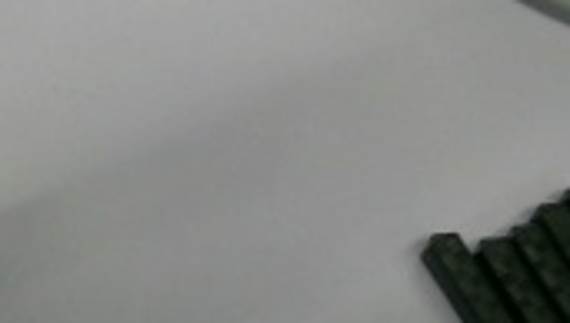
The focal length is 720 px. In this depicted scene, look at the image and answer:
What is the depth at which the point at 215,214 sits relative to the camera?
0.128 m

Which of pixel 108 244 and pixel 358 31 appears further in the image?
pixel 358 31

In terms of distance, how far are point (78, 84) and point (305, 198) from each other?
4.8 centimetres

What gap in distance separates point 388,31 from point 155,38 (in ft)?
0.154

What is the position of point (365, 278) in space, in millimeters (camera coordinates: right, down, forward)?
(14, 21, 128)

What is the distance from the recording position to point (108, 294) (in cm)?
12.0

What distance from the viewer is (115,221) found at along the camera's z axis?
0.125 metres

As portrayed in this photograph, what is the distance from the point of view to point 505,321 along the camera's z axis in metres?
0.124

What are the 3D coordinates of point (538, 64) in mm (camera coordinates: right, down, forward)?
(50, -19, 151)

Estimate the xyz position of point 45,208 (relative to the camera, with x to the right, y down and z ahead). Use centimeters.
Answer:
(-4.3, 0.8, 12.4)

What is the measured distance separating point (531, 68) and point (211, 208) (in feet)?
0.234

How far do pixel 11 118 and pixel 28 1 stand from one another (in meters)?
0.026

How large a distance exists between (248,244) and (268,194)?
0.40 inches

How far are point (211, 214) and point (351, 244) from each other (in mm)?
25

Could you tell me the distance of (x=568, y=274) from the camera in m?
0.128

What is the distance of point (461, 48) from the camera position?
0.150 meters

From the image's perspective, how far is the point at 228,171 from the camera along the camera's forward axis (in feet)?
0.434

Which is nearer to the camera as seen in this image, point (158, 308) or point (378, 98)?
point (158, 308)

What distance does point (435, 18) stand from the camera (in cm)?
15.2

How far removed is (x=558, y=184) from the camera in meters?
0.141
